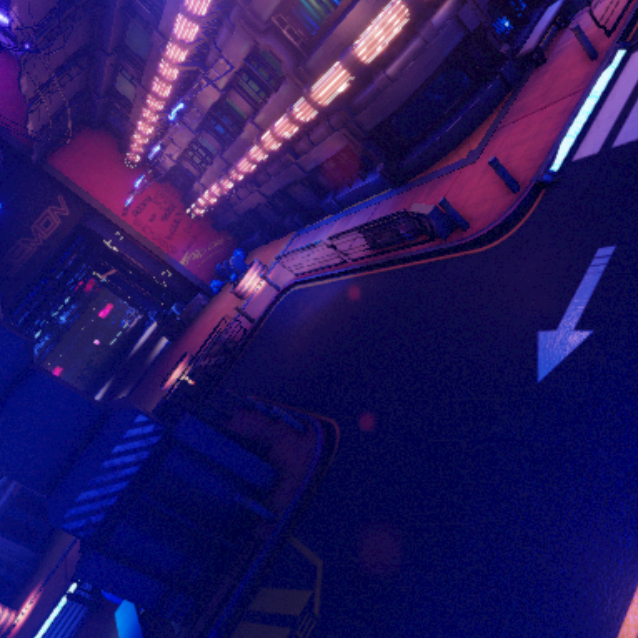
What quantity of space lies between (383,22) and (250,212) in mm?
17763

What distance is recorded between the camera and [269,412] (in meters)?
15.4

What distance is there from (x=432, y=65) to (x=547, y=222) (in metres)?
8.39

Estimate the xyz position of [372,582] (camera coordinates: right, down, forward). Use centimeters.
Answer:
(91, 440, 859)

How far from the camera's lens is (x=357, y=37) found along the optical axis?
17007 mm

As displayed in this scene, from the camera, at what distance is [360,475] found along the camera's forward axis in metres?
10.8

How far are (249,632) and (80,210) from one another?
31870mm

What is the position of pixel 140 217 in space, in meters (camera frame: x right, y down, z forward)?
(-11.30, -6.42, 35.79)

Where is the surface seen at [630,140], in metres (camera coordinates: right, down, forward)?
(6.56, -3.72, 10.92)

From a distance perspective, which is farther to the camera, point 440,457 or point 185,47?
point 185,47

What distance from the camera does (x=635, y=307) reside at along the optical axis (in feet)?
26.1

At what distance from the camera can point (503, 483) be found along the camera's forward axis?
25.4 ft

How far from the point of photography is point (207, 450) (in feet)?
40.7

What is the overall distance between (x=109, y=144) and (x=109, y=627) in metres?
28.8

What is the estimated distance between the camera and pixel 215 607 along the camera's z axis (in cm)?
1154

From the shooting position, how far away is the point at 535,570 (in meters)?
6.46

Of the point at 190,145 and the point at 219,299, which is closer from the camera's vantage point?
the point at 190,145

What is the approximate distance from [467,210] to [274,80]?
34.4ft

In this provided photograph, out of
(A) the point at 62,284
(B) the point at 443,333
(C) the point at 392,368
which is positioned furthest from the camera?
(A) the point at 62,284

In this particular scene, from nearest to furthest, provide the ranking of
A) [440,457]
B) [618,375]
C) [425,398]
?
1. [618,375]
2. [440,457]
3. [425,398]

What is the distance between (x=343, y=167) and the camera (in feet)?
76.2

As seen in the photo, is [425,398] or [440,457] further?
[425,398]

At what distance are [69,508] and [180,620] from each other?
140 inches
